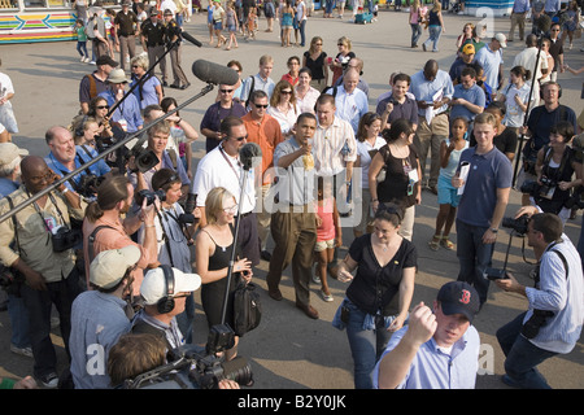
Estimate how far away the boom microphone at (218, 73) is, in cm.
319.3
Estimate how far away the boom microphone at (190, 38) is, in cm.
370.7
